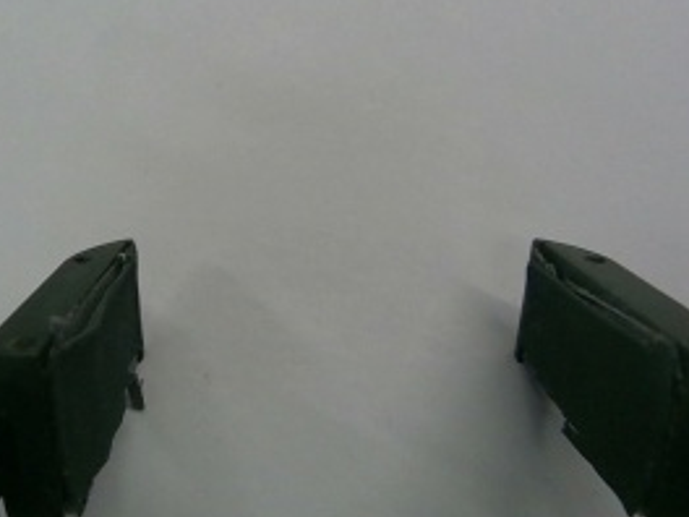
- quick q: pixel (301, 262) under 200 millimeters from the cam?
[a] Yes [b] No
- [a] Yes
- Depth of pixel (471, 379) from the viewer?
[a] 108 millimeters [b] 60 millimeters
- [a] 108 millimeters
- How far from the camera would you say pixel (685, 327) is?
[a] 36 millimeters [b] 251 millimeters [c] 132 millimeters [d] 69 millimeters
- [d] 69 millimeters
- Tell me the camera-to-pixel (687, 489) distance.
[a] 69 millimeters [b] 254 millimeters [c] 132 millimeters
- [a] 69 millimeters
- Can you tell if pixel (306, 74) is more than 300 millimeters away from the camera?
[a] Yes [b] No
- [b] No
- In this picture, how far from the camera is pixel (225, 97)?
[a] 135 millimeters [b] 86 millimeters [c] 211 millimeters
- [a] 135 millimeters
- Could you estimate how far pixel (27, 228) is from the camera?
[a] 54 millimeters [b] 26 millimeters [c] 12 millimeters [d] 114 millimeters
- [d] 114 millimeters
